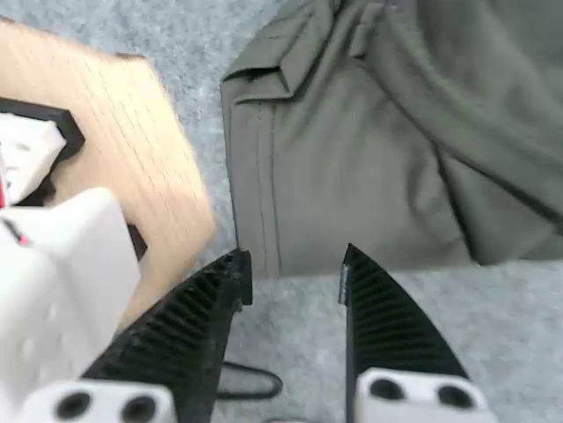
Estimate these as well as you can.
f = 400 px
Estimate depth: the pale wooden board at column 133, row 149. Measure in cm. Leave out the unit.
16
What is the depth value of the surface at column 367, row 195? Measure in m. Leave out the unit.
0.17
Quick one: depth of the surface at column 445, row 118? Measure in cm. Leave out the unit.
15
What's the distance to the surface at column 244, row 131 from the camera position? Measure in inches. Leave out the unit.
6
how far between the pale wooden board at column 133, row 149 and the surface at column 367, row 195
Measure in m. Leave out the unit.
0.10
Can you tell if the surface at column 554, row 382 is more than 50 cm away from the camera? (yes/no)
no
